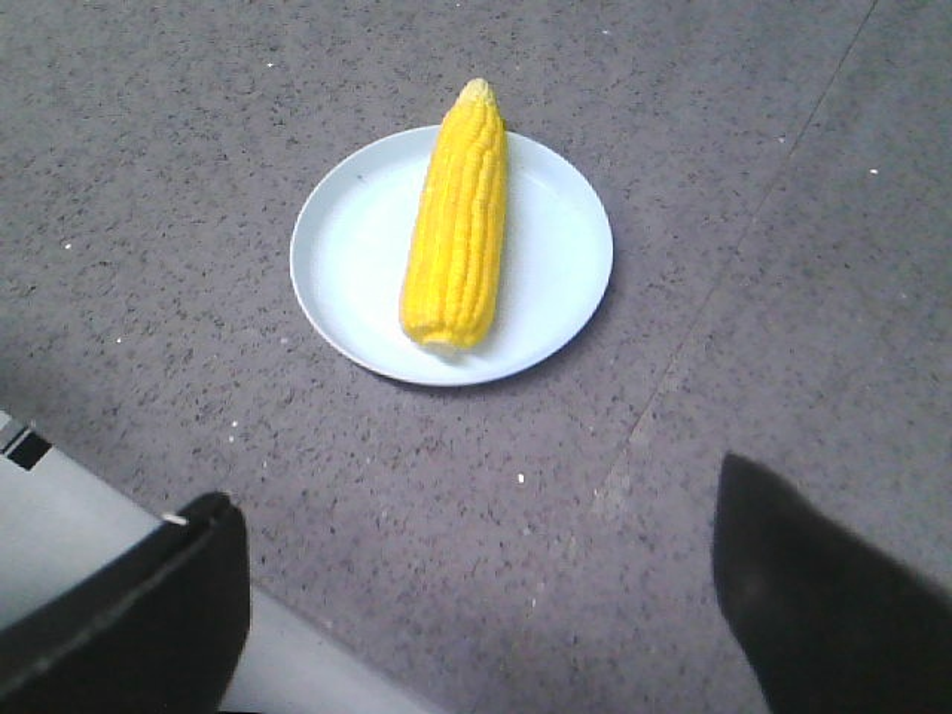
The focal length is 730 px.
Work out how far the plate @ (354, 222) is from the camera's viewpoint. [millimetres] 446 millimetres.
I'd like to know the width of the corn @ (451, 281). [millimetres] 47 millimetres.
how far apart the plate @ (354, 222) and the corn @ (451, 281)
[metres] 0.103 metres.
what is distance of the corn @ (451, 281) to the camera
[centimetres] 37.5 centimetres.
